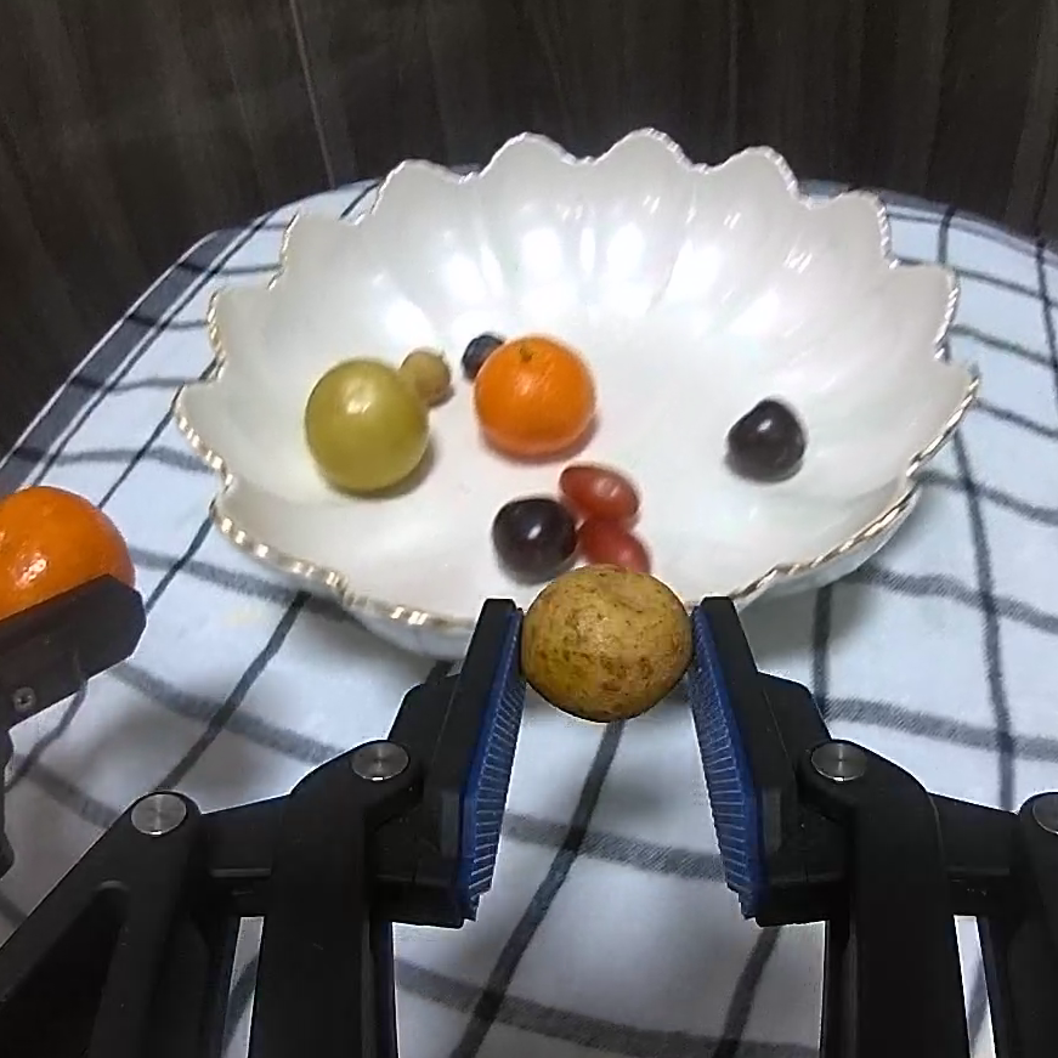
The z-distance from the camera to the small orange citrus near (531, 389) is 26.9 centimeters.
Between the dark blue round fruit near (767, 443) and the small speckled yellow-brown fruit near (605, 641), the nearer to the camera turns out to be the small speckled yellow-brown fruit.
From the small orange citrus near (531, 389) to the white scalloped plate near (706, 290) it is 12.0 centimeters.
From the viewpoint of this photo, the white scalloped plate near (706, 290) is 34.8 centimeters away.
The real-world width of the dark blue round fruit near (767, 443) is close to 2.9 centimeters.
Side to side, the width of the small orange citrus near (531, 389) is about 4.4 centimeters.
